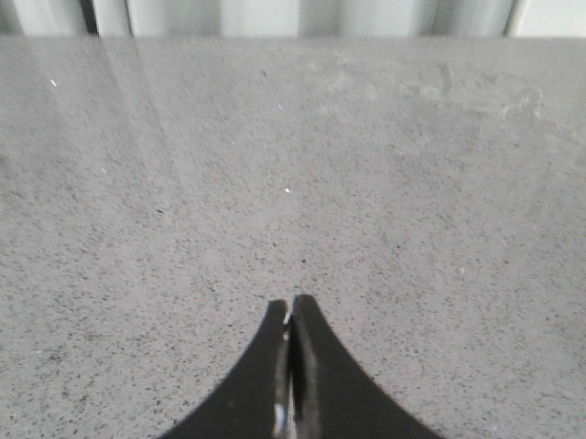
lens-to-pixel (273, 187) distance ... 39.7 centimeters
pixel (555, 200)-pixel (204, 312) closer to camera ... pixel (204, 312)
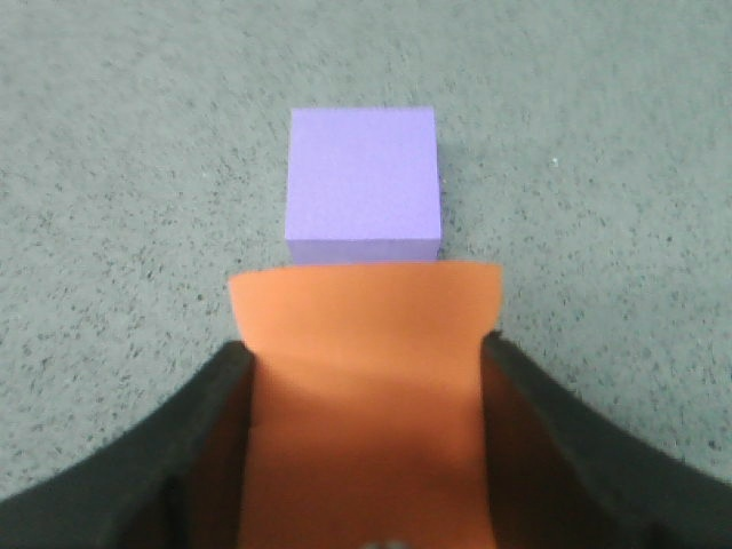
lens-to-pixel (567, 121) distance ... 30.5 centimeters
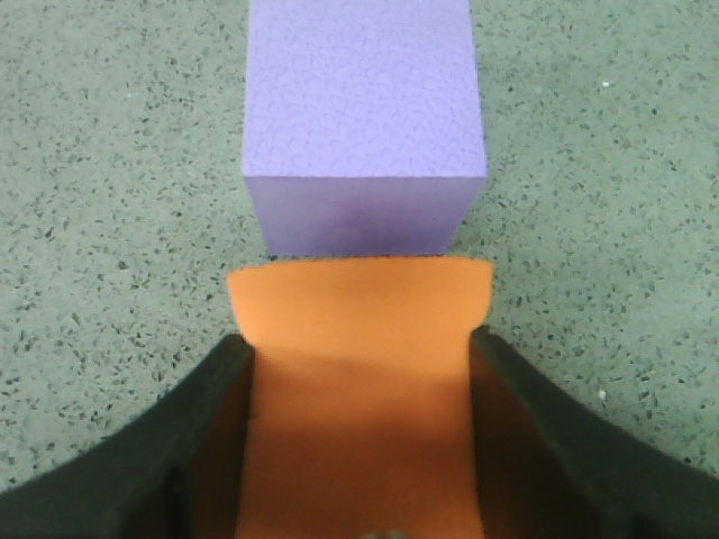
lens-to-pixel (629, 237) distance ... 19.6 centimeters
